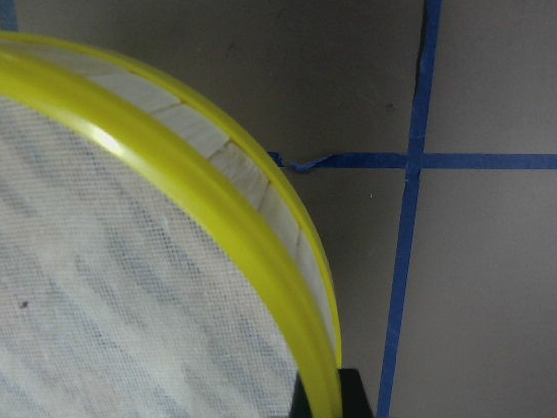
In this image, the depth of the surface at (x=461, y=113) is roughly 285 mm.
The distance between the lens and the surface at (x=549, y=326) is 338 mm.
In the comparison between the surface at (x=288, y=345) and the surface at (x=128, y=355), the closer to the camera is the surface at (x=288, y=345).
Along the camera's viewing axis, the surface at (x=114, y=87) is 104 mm out.
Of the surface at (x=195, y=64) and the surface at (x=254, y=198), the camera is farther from the surface at (x=195, y=64).
